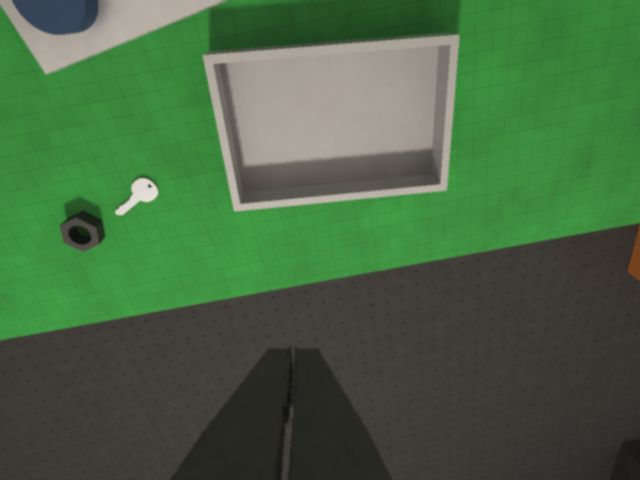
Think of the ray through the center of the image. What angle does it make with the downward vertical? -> Roughly 28°
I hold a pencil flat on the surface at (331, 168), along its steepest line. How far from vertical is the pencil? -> Roughly 90°
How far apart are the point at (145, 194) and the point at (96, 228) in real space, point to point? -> Roughly 0.06 m
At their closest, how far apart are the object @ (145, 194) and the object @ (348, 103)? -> Roughly 0.07 m
